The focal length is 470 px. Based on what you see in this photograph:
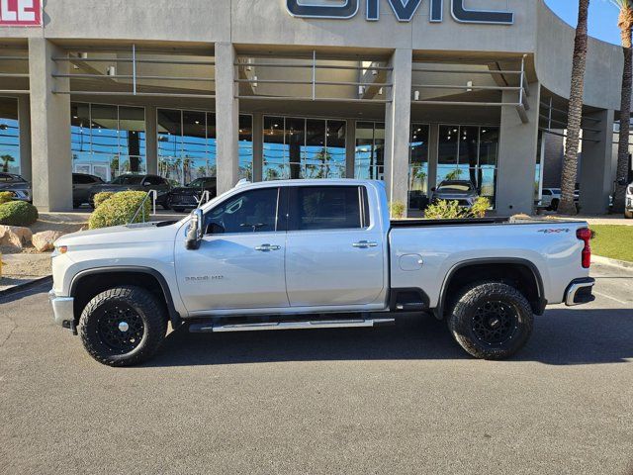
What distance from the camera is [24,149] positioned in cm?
2580

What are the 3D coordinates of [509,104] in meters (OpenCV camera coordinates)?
(7.52, -5.17, 18.20)

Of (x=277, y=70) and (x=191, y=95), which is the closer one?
(x=191, y=95)

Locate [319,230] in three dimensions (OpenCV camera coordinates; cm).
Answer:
(4, -8, 490)

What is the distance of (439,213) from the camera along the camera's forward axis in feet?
41.9

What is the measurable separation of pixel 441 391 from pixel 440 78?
20.0 metres

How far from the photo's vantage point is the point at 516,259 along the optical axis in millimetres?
4859

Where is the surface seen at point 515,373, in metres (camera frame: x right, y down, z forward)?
(1.95, 1.33, 4.57)

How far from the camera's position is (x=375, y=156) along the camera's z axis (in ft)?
98.2

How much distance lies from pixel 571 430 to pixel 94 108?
28.5m

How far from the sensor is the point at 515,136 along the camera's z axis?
20891 millimetres

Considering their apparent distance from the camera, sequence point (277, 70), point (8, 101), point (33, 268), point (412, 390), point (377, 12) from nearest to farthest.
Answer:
point (412, 390), point (33, 268), point (377, 12), point (277, 70), point (8, 101)

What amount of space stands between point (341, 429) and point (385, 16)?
16.9 meters

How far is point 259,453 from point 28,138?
92.3 feet

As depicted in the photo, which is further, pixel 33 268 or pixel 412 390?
pixel 33 268

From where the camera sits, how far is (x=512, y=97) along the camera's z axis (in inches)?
797

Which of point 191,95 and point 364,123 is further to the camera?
point 364,123

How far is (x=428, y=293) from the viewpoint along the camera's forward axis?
16.1 ft

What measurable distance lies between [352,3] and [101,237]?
50.2 feet

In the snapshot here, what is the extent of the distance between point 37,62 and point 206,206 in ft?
52.8

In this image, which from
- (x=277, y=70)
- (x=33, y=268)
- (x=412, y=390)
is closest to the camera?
(x=412, y=390)

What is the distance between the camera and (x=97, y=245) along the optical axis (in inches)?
184

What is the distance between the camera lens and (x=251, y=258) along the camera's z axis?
4.69 meters
